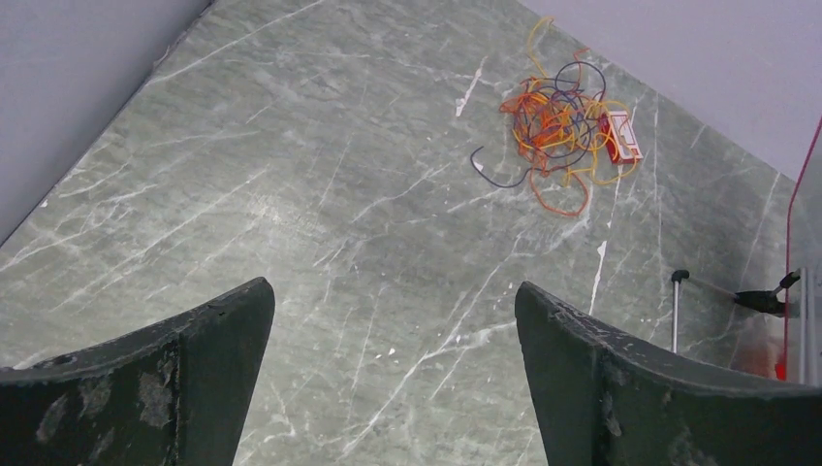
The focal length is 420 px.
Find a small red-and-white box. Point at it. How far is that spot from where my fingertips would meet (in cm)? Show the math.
Where the fingertips would meet: at (392, 285), depth ≈ 14.9 cm
Small red-and-white box: at (615, 120), depth ≈ 53.7 cm
Forward = object depth - fingertip depth = 53.7 - 14.9 = 38.8 cm
Right of the fingertips ≈ 27.1 cm
Down from the fingertips ≈ -16.5 cm
Distance = √(forward² + right² + down²) = √(38.8² + 27.1² + (-16.5)²) = 50.1 cm
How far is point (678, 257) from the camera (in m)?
0.524
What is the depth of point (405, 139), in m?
0.451
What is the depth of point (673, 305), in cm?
49.9
